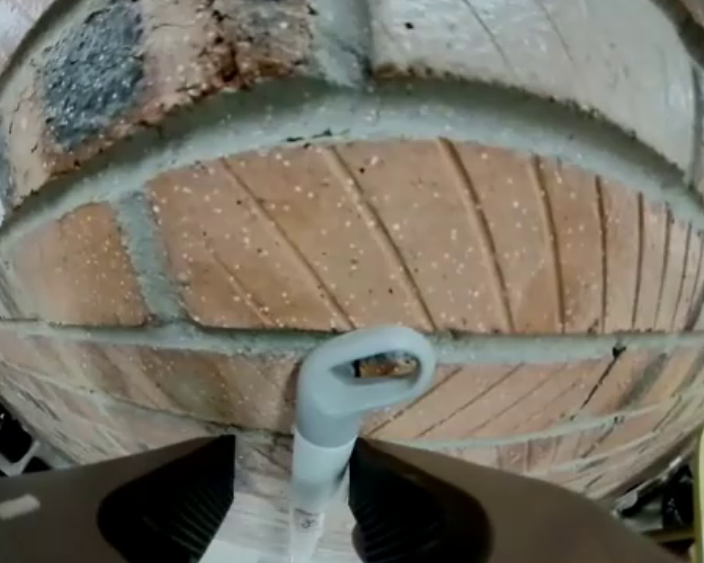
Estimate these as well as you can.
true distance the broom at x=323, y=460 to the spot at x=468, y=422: 5.7 centimeters
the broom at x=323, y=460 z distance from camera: 6.8 centimeters
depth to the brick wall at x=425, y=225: 5.1 centimeters
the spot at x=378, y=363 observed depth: 7.1 centimeters
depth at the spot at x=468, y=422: 8.0 centimeters
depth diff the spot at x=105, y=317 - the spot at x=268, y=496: -5.8 centimeters
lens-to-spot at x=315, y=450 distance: 6.6 centimeters
